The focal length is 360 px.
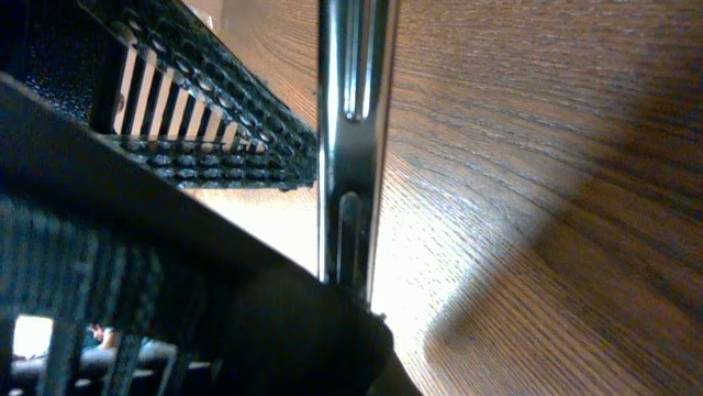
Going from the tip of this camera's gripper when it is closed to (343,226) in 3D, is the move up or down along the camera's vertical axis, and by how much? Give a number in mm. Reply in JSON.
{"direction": "up", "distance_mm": 28}

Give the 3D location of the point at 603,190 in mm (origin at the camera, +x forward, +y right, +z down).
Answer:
(92, 67, -2)

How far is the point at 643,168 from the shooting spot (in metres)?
0.09

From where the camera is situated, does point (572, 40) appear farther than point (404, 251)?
No

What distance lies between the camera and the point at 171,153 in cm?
10.0

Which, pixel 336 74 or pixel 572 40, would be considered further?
pixel 572 40

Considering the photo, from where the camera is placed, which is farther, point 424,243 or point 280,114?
point 424,243

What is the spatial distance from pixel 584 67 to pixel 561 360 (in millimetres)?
82

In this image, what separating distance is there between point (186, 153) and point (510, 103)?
103mm

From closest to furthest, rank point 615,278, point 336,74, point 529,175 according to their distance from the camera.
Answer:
point 336,74 < point 615,278 < point 529,175

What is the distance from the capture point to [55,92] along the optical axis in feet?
0.29

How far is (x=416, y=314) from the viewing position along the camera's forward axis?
0.15 metres

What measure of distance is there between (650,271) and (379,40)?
3.22 inches

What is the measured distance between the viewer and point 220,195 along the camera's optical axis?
530mm

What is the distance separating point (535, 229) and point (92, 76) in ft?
0.42

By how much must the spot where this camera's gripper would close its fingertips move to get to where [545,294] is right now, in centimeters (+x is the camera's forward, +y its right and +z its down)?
(0.8, 5.8, -0.6)

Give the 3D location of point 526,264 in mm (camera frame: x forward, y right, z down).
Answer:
(109, 55, 21)

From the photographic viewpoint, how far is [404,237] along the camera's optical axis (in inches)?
6.26

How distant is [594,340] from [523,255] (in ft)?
0.09

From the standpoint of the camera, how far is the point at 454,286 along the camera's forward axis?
133 mm

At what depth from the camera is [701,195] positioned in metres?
0.08

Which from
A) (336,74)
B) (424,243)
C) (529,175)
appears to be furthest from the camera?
(424,243)

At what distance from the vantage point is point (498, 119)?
12.2 cm

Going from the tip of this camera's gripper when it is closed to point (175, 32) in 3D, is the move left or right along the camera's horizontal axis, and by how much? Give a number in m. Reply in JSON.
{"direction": "left", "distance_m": 0.041}

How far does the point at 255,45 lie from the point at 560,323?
0.42 meters

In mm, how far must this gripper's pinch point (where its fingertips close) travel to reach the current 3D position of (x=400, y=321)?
70

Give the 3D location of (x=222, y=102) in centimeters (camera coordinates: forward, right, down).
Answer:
(9.3, -3.3, -2.5)
